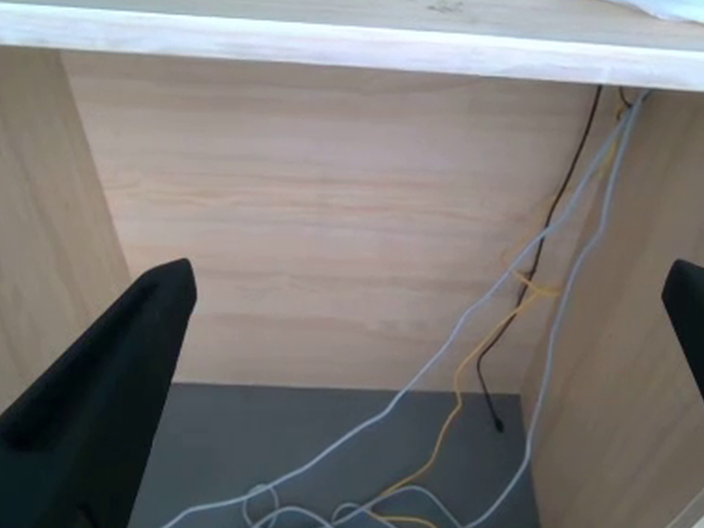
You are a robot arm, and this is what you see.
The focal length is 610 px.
Prompt: what is distance of pixel (630, 224) to the camera
Response: 0.810m.

Prompt: I'd like the distance from the camera to pixel (58, 289).
Response: 0.832m.

Prompt: depth from camera for pixel (476, 264)
Response: 1.033m.

Prompt: Which is further into the scene, pixel (90, 270) or pixel (688, 158)?
Response: Pixel (90, 270).

Prompt: Range to pixel (589, 45)?
Response: 0.262m.

Prompt: what is distance of pixel (283, 502) to the camera
Response: 1.109m.

Prompt: What is the true 3D distance from pixel (476, 264) to pixel (283, 502)?
Response: 0.539m.

